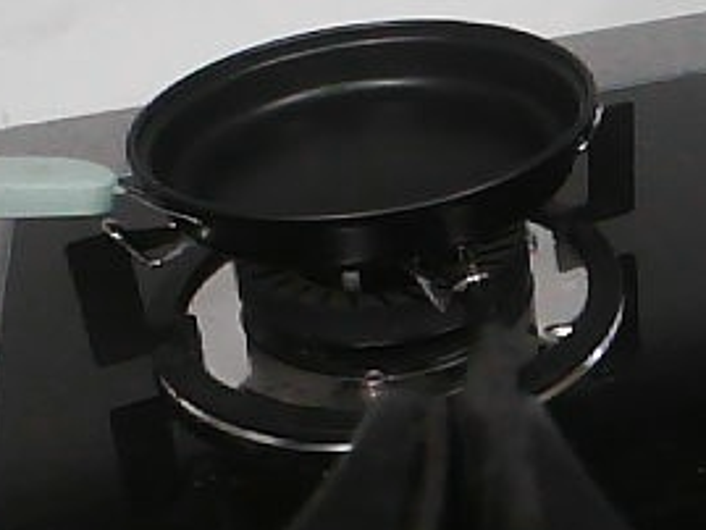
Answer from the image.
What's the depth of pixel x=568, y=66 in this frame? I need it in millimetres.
~470mm
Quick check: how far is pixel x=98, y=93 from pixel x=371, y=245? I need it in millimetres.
~379mm
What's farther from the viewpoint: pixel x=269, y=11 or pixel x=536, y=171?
pixel x=269, y=11
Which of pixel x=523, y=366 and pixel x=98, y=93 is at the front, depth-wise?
pixel x=523, y=366
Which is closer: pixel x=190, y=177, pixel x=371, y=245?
pixel x=371, y=245
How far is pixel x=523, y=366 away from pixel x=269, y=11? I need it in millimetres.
~341mm
